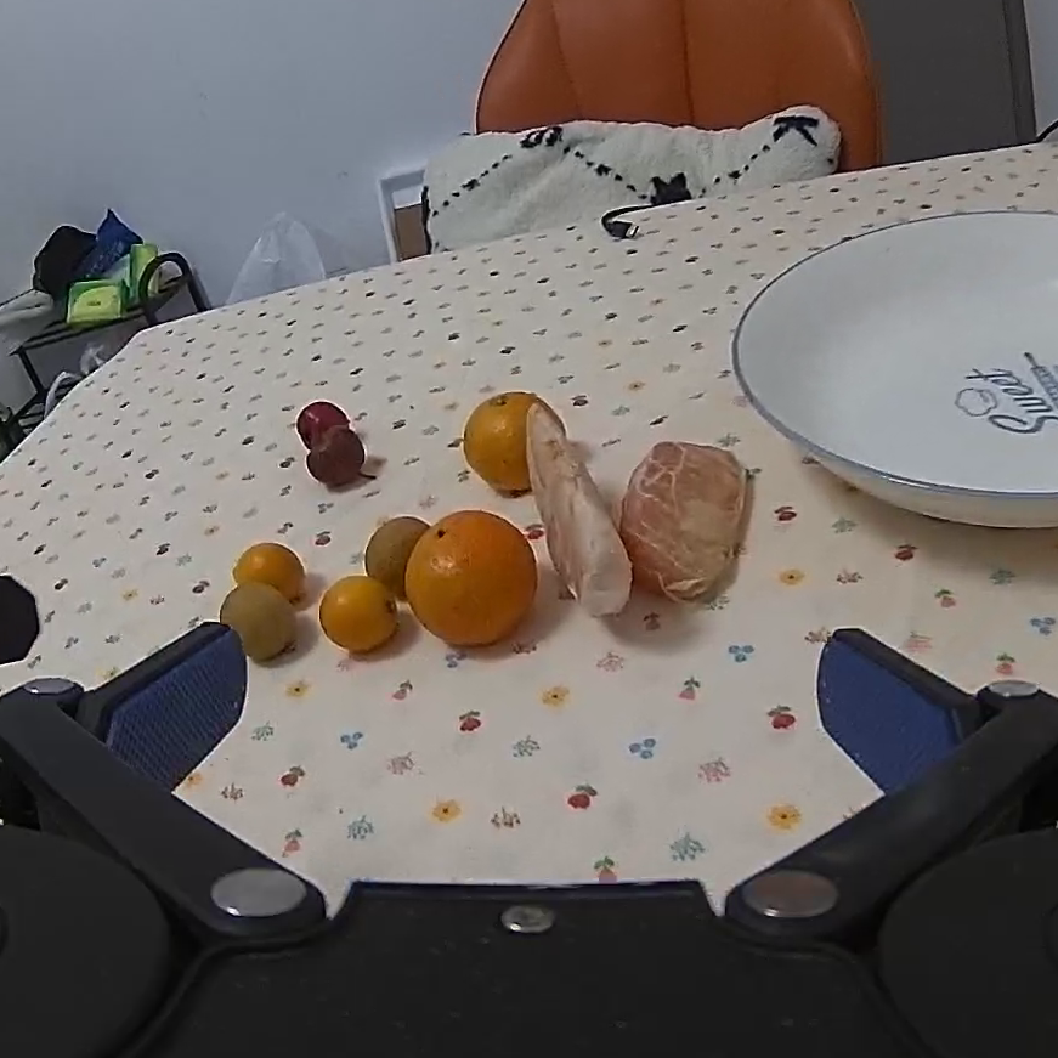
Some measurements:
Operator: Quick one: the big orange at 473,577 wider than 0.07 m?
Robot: no
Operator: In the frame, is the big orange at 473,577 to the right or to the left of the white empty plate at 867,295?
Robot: left
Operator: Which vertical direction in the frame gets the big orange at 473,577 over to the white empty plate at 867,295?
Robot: up
